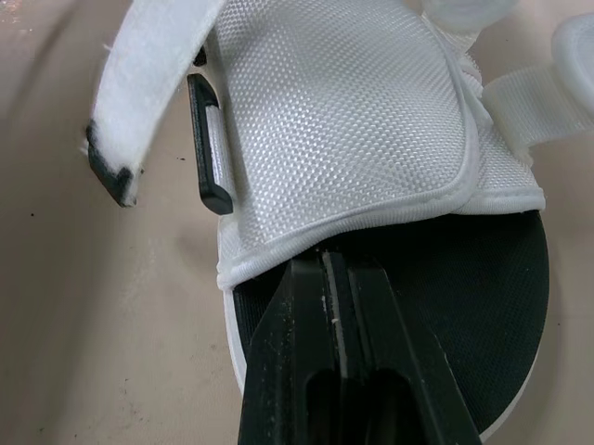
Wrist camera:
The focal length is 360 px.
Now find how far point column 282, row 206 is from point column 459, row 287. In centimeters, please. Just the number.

5.5

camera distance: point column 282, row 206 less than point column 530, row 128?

Yes.

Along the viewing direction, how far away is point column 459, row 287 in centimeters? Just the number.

9.8

